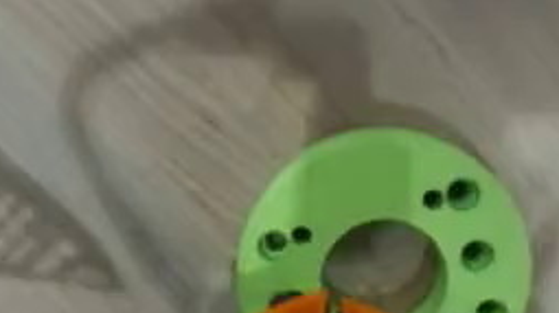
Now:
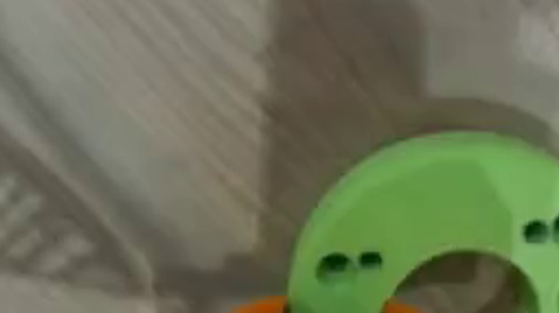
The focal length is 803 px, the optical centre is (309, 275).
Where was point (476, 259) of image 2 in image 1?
[387, 225]
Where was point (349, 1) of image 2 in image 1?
[268, 32]
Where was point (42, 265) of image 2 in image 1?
[38, 268]
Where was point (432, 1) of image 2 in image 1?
[334, 27]
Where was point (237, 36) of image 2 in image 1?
[183, 66]
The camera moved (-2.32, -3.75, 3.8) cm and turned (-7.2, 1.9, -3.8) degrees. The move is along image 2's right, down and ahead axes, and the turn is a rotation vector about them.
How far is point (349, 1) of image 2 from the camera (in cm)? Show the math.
Match in image 1: (268, 32)
Lens distortion: small
Without the rotation = (268, 32) rotated by (7.2, -1.9, 3.8) degrees = (259, -87)
Parallax in x = 259 - 349 = -90 px
Pixels from centre = 259 - 309 = -50 px
Depth = (focal length · move right - pixels from centre · move ahead) / parallax = (803 · (-2.32) - (-50) · 3.8) / (-90) = (-1862.96 - (-190)) / (-90) = -1672.96 / (-90) = 18.6 cm
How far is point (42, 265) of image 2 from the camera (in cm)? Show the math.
Match in image 1: (38, 268)
Lens distortion: small
Without the rotation = (38, 268) rotated by (7.2, -1.9, 3.8) degrees = (9, 146)
Parallax in y = 146 - 265 = -119 px
Pixels from centre = 146 - 275 = -129 px
Depth = (focal length · move down - pixels from centre · move ahead) / parallax = (803 · (-3.75) - (-129) · 3.8) / (-119) = (-3011.25 - (-490.2)) / (-119) = -2521.05 / (-119) = 21.2 cm
